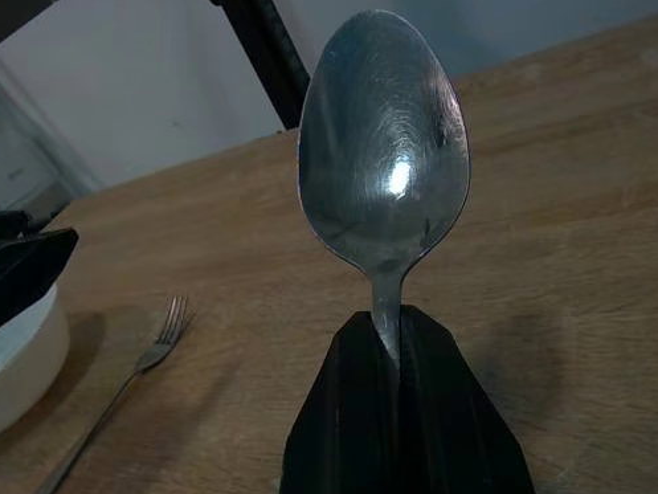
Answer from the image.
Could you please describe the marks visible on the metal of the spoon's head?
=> Fine scratches
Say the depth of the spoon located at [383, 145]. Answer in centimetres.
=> 12.3
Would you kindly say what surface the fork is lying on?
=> The fork is lying on a brown tabletop with a wood-grain look.
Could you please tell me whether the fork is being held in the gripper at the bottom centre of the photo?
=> No, the gripper is holding a spoon.
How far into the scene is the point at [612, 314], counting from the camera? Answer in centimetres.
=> 20.3
